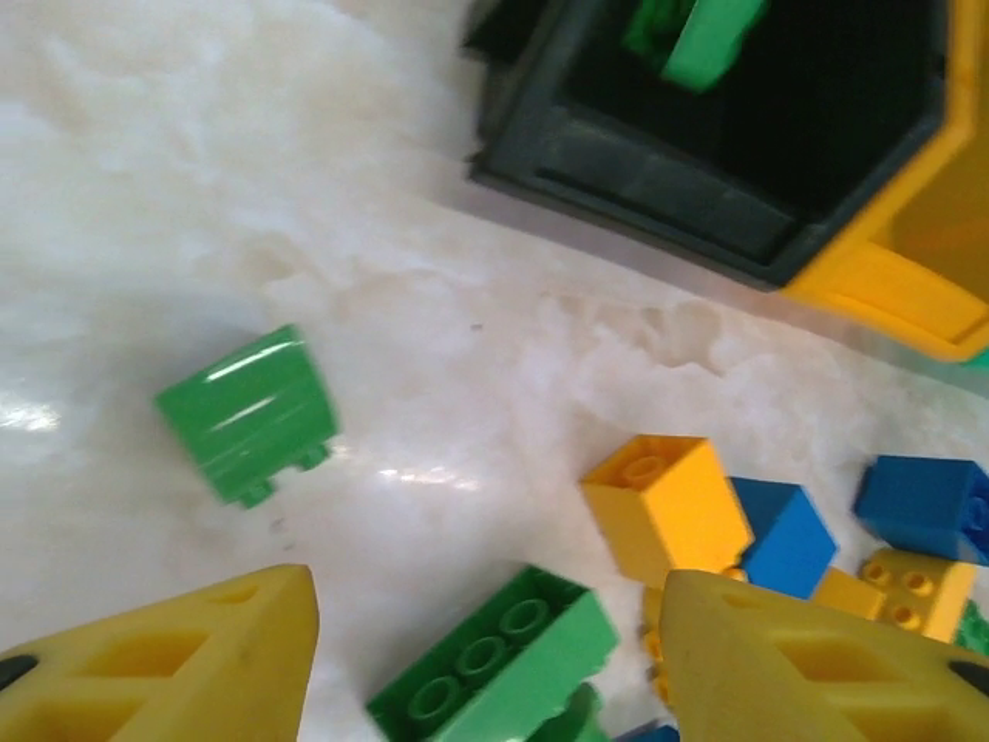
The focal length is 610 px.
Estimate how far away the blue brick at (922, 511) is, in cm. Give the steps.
Actual size ~ 4.0 cm
Edge pixels: (920, 552), (926, 458)
Apparent size = sqrt((926 - 920)**2 + (552 - 458)**2) = 94 px
Distance from the camera = focal length * actual size / apparent size = 610 * 4.0 / 94 = 26.0 cm
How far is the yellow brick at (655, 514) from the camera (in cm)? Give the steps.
Actual size ~ 4.3 cm
Edge pixels: (605, 538), (729, 481)
Apparent size = sqrt((729 - 605)**2 + (538 - 481)**2) = 136 px
Distance from the camera = focal length * actual size / apparent size = 610 * 4.3 / 136 = 19.3 cm
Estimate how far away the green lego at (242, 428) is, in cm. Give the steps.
Actual size ~ 3.1 cm
Edge pixels: (192, 457), (322, 385)
Apparent size = sqrt((322 - 192)**2 + (457 - 385)**2) = 149 px
Distance from the camera = focal length * actual size / apparent size = 610 * 3.1 / 149 = 12.7 cm
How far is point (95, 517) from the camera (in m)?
0.137
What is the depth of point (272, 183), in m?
0.160
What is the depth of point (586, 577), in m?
0.200
